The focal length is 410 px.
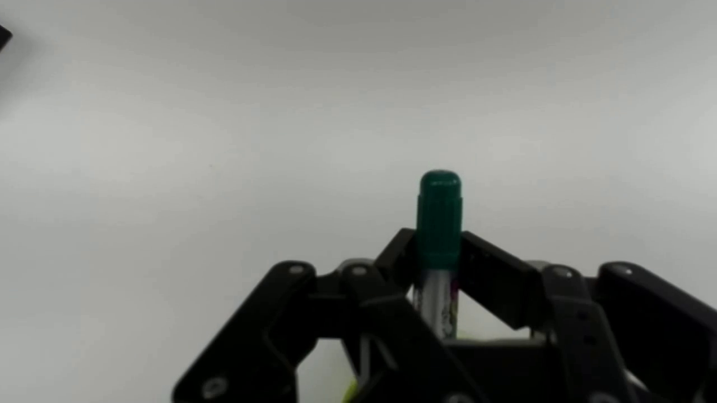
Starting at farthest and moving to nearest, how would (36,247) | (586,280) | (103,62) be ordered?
(103,62), (36,247), (586,280)

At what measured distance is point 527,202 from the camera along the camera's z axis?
27.8 cm

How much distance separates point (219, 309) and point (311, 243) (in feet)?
0.250

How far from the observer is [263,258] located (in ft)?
0.928

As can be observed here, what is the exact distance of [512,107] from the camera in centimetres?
29.0

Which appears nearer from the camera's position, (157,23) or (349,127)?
(349,127)

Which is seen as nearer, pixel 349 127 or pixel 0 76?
pixel 349 127

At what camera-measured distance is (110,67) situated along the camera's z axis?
0.317 m

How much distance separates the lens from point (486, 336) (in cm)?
26.1

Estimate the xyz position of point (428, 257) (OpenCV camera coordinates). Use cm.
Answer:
(2.5, 2.0, 15.0)

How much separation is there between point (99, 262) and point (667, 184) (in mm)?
393

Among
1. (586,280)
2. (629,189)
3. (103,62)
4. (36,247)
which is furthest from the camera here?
(103,62)

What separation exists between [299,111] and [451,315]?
0.200 m

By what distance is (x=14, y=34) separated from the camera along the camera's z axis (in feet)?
1.079

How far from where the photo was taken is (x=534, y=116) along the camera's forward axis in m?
0.288

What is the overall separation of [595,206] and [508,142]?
0.071 metres

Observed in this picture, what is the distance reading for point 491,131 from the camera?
0.946ft

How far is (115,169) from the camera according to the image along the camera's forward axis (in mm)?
302

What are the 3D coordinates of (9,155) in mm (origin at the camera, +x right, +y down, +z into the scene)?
(-265, -36, 310)

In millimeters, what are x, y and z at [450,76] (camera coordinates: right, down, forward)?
(65, -92, 297)

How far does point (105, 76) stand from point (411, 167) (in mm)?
244

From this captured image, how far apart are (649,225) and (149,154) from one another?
35.0 cm

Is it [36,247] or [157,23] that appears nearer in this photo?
[36,247]
